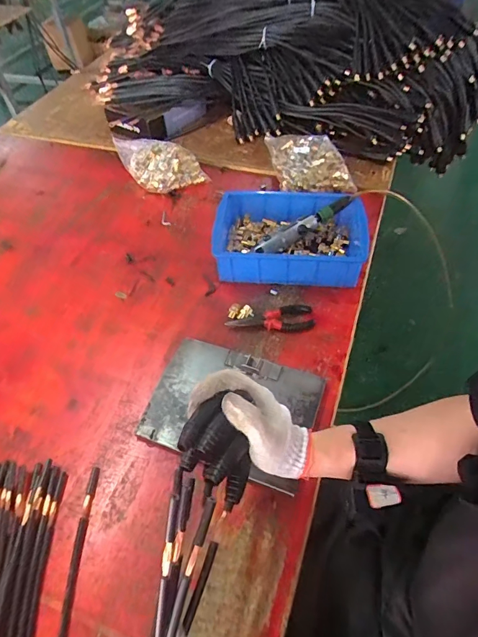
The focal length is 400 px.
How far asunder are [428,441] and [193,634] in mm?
354

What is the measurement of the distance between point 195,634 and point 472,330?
1.563 meters

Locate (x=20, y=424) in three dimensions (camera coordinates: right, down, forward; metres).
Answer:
(-0.351, 0.170, 0.649)

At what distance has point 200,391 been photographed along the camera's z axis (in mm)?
441

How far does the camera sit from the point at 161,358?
0.721m

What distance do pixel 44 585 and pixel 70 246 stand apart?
25.23 inches

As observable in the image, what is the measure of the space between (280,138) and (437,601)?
1.045m

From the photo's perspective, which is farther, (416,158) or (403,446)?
(416,158)

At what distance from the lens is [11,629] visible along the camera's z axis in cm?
47.9

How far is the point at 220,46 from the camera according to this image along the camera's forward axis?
3.794 ft

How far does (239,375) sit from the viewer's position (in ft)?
1.485

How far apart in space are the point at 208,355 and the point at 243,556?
0.306 metres

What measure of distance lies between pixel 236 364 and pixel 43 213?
651mm

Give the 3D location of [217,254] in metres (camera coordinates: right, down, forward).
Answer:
(-0.041, -0.121, 0.767)

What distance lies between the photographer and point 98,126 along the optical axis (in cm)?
121.1

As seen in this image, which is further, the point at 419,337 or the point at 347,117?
the point at 419,337

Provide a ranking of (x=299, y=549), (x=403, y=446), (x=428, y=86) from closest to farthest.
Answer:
(x=403, y=446) → (x=299, y=549) → (x=428, y=86)

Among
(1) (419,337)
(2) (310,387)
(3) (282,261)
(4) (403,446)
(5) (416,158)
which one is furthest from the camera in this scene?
(1) (419,337)

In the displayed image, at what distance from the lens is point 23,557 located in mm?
522

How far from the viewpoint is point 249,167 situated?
1.082 meters

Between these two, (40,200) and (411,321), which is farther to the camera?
(411,321)

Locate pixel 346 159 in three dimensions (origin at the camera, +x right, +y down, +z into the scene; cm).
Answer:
(27.5, -40.6, 103.1)

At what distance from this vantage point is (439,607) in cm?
34.7
